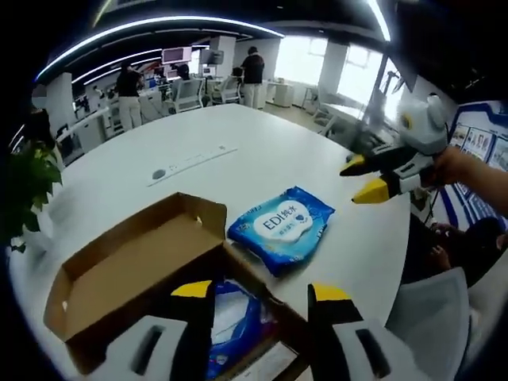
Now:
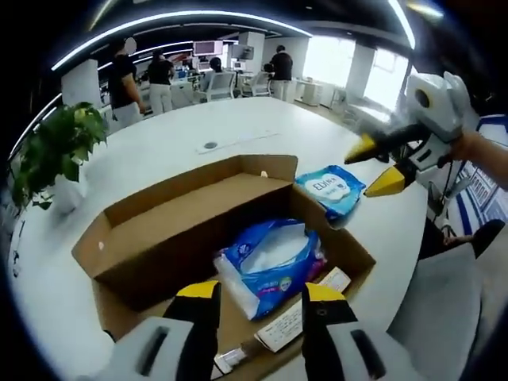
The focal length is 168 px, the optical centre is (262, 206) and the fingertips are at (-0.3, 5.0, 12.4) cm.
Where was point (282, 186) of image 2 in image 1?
[211, 248]
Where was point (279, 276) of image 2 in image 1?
[214, 353]
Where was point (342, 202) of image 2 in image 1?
[301, 240]
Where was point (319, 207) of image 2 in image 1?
[255, 274]
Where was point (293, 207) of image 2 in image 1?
[230, 266]
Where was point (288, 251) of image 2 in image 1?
[229, 318]
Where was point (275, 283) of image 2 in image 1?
[212, 357]
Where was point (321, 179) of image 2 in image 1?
[276, 212]
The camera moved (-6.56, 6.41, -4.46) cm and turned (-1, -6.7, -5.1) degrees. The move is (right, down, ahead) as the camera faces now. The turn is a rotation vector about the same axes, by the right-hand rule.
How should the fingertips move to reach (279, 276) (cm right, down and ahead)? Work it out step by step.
Match in image 1: (214, 353)
Lens distortion: too large to triangulate
Depth ≈ 16.9 cm
Right of the camera ≈ 1.9 cm
Down from the camera ≈ 7.5 cm
From the fingertips = (right, down, depth) - fingertips = (1.9, 7.5, 16.9) - (-0.3, 5.0, 12.4) = (2.2, 2.5, 4.5) cm
Between the fingers? no
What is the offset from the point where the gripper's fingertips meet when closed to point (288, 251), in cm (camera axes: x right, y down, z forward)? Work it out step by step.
Match in image 1: (229, 318)
Lens distortion: too large to triangulate
Depth ≈ 19.9 cm
Right of the camera ≈ 3.2 cm
Down from the camera ≈ 5.5 cm
From the fingertips = (right, down, depth) - fingertips = (3.2, 5.5, 19.9) - (-0.3, 5.0, 12.4) = (3.5, 0.5, 7.5) cm
Between the fingers? no
